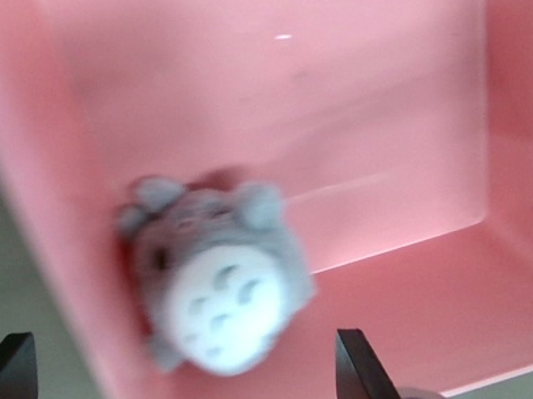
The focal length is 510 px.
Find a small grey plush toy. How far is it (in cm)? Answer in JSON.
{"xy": [223, 277], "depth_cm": 22.8}
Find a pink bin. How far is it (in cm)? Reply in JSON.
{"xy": [381, 26], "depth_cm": 26.3}
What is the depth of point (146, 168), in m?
0.277
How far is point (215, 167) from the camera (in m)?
0.282
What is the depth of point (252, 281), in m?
0.228
